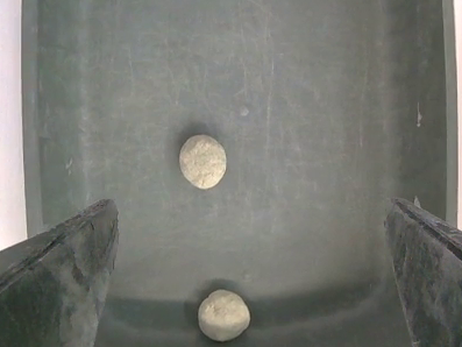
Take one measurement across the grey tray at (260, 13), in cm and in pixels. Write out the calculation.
True size ≈ 25.6 cm
Edge pixels: (25, 140), (454, 140)
Apparent size = 454 − 25 = 429 px
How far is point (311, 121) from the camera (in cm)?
33.4
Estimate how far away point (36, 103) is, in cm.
24.4
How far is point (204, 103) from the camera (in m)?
0.320
